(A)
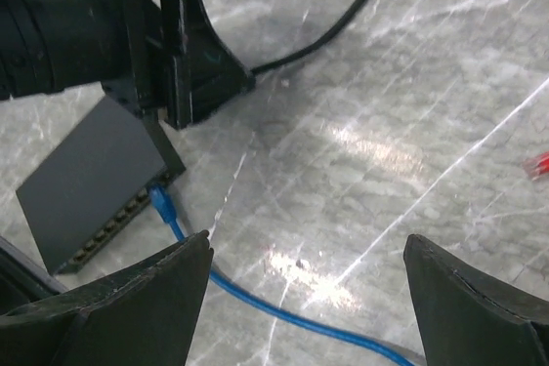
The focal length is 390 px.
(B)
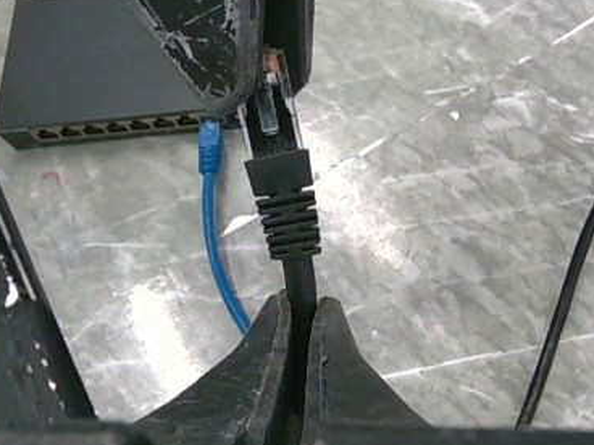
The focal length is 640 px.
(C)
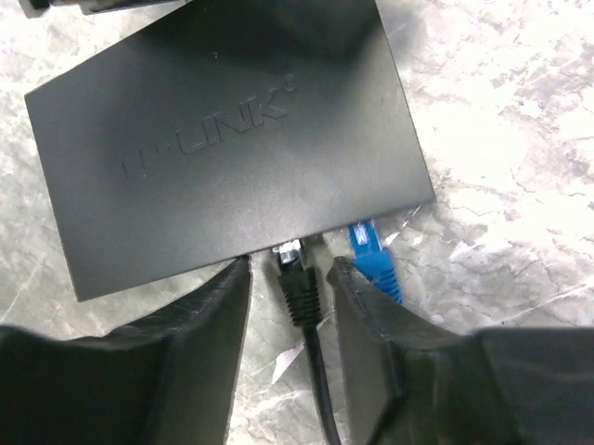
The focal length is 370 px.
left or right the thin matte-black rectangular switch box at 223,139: left
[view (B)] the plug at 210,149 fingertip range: 23.1cm
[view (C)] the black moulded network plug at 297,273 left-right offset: right by 0.3cm
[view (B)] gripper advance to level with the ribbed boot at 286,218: 0.6cm
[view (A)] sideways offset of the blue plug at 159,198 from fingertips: left by 12.8cm
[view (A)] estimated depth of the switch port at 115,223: 33.6cm
